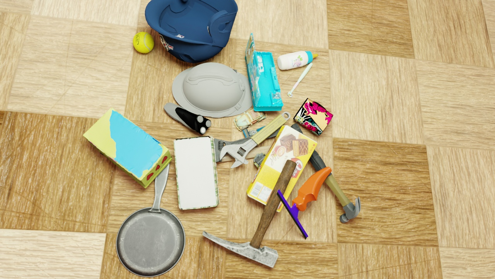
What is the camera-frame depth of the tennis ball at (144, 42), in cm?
113.4
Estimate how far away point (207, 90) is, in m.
1.040
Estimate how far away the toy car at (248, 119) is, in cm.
112.1
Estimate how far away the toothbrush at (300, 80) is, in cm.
120.7
